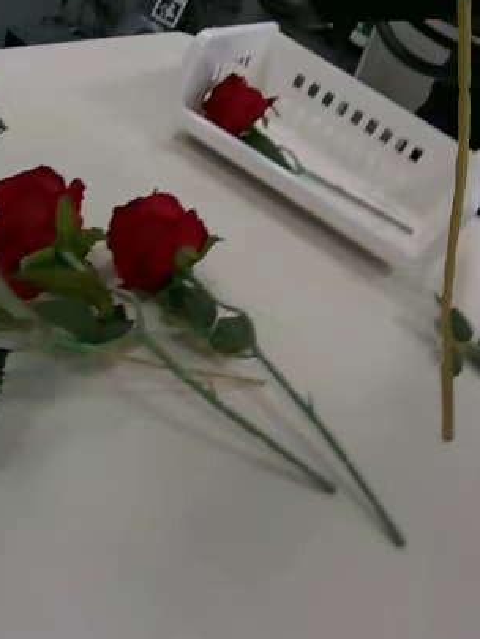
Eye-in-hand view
the point at (35, 560) camera range: 31 cm
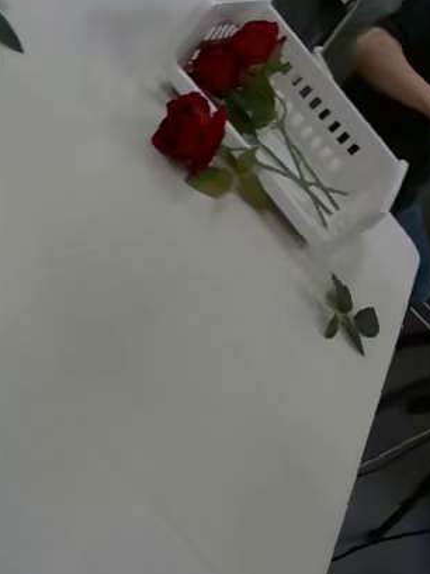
the point at (14, 177) camera range: 50 cm
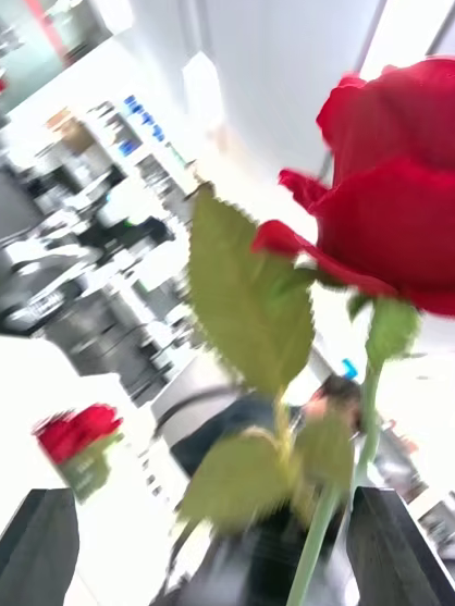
the point at (83, 388) camera range: 71 cm
